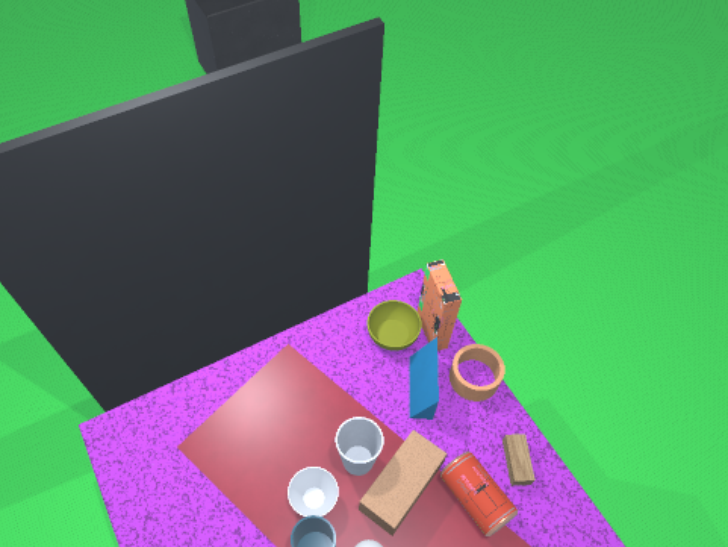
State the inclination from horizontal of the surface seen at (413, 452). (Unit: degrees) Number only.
0

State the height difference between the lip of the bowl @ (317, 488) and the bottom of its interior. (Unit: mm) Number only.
37

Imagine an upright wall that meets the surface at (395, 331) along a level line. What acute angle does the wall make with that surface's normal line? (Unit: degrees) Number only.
0

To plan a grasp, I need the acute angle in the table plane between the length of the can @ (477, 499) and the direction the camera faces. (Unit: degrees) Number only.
38

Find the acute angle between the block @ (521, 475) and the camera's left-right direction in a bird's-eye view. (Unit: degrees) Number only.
86

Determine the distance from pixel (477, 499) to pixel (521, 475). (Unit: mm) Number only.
104

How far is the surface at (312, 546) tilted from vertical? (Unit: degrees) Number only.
90

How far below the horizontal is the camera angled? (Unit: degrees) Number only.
55

